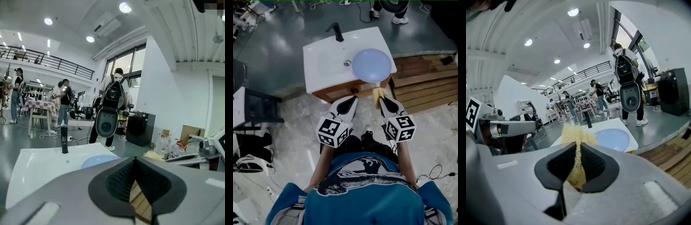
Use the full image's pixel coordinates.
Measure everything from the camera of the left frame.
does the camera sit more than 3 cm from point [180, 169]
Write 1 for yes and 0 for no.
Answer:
1
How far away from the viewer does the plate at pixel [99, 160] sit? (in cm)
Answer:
43 cm
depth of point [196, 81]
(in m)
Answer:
1.35 m
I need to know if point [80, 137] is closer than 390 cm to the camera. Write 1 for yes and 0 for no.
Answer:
1
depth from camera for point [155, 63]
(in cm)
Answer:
236 cm
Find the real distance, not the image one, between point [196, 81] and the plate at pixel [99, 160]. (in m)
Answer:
2.68 m
